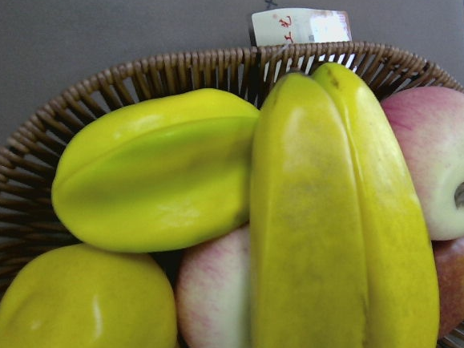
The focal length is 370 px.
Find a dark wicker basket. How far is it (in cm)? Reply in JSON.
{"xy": [29, 228], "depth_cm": 17.0}
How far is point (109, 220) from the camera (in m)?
0.143
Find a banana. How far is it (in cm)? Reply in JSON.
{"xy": [308, 267], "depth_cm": 12.3}
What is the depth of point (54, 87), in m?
0.195
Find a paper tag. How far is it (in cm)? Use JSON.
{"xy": [285, 26], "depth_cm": 22.3}
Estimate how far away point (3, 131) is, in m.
0.187
